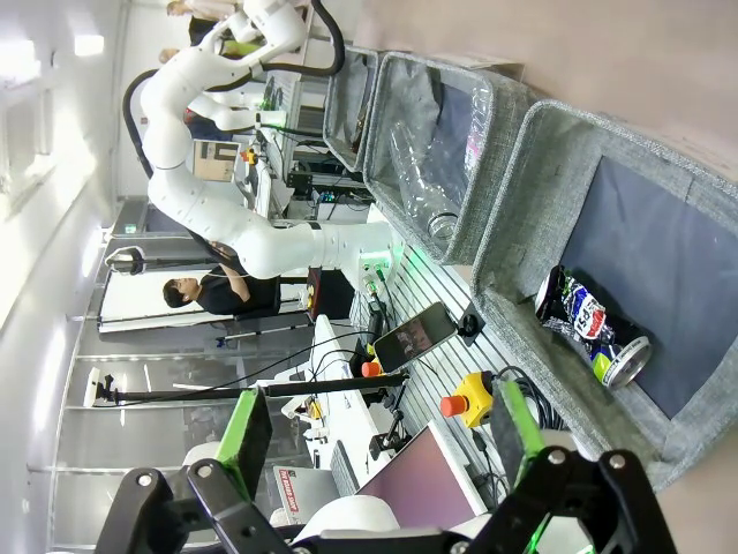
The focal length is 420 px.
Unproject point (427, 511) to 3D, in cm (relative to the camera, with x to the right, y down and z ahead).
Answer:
(11.8, 46.5, 76.6)

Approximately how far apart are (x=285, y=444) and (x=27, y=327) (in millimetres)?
2186

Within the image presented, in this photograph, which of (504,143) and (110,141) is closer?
(504,143)

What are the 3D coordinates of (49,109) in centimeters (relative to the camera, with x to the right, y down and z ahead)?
(-261.1, -143.4, 245.4)

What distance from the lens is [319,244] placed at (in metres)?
1.027

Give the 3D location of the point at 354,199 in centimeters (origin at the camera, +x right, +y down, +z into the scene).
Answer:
(-10.8, -61.3, 292.8)

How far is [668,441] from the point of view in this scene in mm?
275

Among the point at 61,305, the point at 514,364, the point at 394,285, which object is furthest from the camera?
the point at 61,305

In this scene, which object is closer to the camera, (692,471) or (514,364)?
(692,471)

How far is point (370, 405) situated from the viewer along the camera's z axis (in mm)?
1097

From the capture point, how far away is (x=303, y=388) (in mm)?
767

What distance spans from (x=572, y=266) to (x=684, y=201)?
0.144m

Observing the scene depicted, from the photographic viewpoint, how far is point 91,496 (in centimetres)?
217.1

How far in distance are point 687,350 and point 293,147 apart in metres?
2.324

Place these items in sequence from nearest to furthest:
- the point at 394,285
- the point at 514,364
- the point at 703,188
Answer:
the point at 703,188 → the point at 514,364 → the point at 394,285

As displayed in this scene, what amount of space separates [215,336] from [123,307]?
38.29 inches

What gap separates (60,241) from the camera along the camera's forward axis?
3.065 m

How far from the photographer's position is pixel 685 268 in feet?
0.910

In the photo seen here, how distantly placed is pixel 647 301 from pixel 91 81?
4679 millimetres

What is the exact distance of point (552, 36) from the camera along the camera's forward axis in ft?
1.293

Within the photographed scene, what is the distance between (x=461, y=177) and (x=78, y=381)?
3597 mm

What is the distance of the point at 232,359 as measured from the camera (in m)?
3.672

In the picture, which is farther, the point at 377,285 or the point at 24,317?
the point at 24,317
